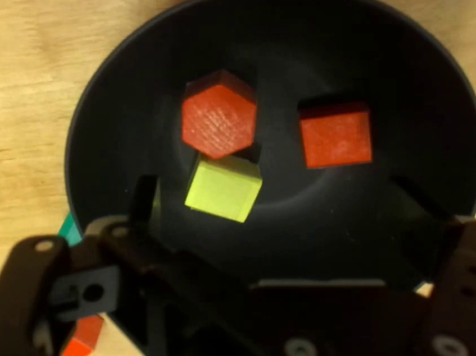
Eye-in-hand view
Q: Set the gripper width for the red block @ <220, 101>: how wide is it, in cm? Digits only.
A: 3.5
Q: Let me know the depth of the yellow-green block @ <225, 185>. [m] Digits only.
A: 0.210
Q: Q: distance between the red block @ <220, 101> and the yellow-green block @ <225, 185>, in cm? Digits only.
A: 4.5
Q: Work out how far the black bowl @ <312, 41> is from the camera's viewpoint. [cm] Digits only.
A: 19.7
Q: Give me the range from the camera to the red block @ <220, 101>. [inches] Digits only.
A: 7.5
